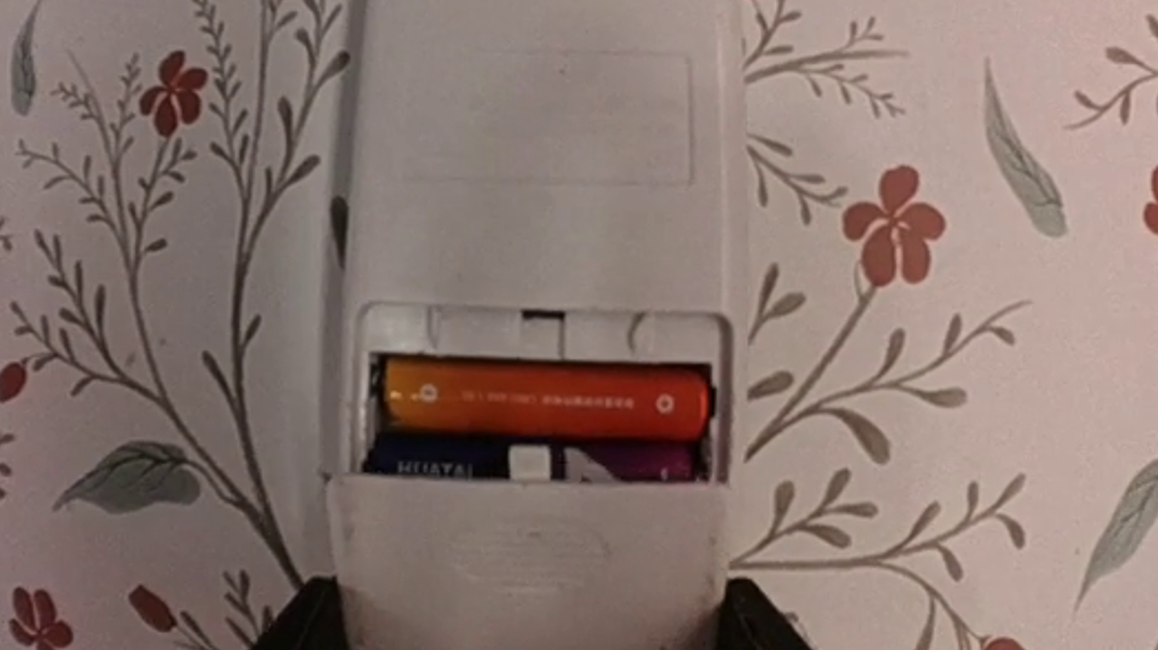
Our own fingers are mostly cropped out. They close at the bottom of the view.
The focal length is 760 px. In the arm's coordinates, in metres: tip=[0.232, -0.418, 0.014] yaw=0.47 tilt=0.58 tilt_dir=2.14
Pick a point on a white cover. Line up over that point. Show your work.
White cover: at (529, 588)
Where the gripper would land: (530, 621)
Error right in the image ~ 0.000 m
Error up in the image ~ 0.007 m
Image right, in the arm's axes = (cos(yaw), sin(yaw)) = (cos(0.47), sin(0.47)) = (0.892, 0.453)
Image up, in the arm's axes = (-sin(yaw), cos(yaw)) = (-0.453, 0.892)
Move = error right * image right + error up * image up = 0.000 * (0.892, 0.453) + 0.007 * (-0.453, 0.892) = (-0.003, 0.006) m
Target = tip + move = (0.232, -0.418) + (-0.003, 0.006) = (0.229, -0.412) m
Length of the move = sqrt((-0.003)**2 + 0.006**2) = 0.007 m
Lined up to begin with (within 0.02 m)? 0.007 < 0.02, so yes
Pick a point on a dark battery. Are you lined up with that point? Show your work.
Dark battery: at (489, 462)
Where the gripper would land: (530, 621)
Error right in the image ~ -0.005 m
Error up in the image ~ 0.023 m
Image right, in the arm's axes = (cos(yaw), sin(yaw)) = (cos(0.47), sin(0.47)) = (0.892, 0.453)
Image up, in the arm's axes = (-sin(yaw), cos(yaw)) = (-0.453, 0.892)
Move = error right * image right + error up * image up = -0.005 * (0.892, 0.453) + 0.023 * (-0.453, 0.892) = (-0.015, 0.018) m
Target = tip + move = (0.232, -0.418) + (-0.015, 0.018) = (0.217, -0.400) m
Length of the move = sqrt((-0.015)**2 + 0.018**2) = 0.023 m
Lined up (within 0.02 m)? 0.023 >= 0.02, so no
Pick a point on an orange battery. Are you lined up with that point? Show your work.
Orange battery: at (544, 395)
Where the gripper would land: (530, 621)
Error right in the image ~ 0.002 m
Error up in the image ~ 0.032 m
Image right, in the arm's axes = (cos(yaw), sin(yaw)) = (cos(0.47), sin(0.47)) = (0.892, 0.453)
Image up, in the arm's axes = (-sin(yaw), cos(yaw)) = (-0.453, 0.892)
Move = error right * image right + error up * image up = 0.002 * (0.892, 0.453) + 0.032 * (-0.453, 0.892) = (-0.013, 0.029) m
Target = tip + move = (0.232, -0.418) + (-0.013, 0.029) = (0.219, -0.389) m
Length of the move = sqrt((-0.013)**2 + 0.029**2) = 0.032 m
Lined up (within 0.02 m)? 0.032 >= 0.02, so no
